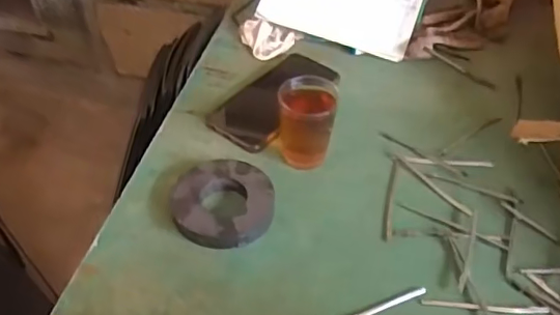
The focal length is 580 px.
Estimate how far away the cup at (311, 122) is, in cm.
58.0
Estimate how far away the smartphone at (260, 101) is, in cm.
67.4
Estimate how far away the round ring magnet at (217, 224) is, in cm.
54.6
